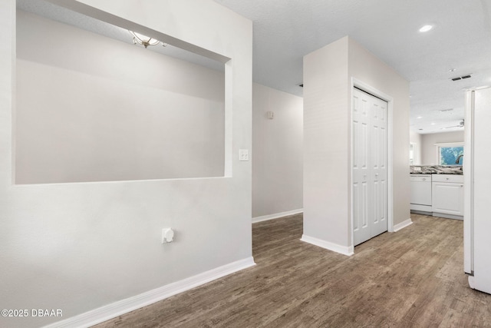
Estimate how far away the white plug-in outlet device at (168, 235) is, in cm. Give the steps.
Endpoints: (168, 227), (168, 242)
Actual span ≈ 12.6 cm
Apparent span = 242 − 227 = 15 px
Focal length ≈ 210 px
Depth = focal length × actual span / apparent span = 210 × 12.6 / 15 = 176.4 cm
